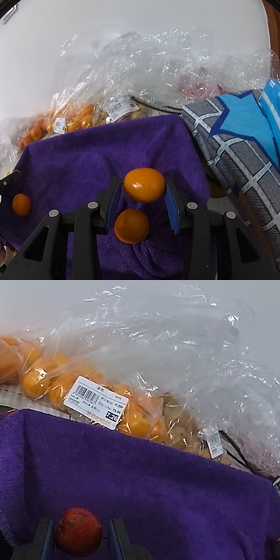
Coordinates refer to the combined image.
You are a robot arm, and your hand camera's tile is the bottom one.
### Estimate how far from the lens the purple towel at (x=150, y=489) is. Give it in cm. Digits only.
21.2

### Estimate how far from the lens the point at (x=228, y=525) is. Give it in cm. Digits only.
23.3

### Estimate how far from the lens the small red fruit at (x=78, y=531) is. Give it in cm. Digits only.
9.9

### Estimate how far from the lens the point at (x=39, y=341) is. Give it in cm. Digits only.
24.8

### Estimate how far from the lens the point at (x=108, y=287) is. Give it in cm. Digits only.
27.9

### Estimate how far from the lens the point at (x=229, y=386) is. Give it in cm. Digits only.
36.8

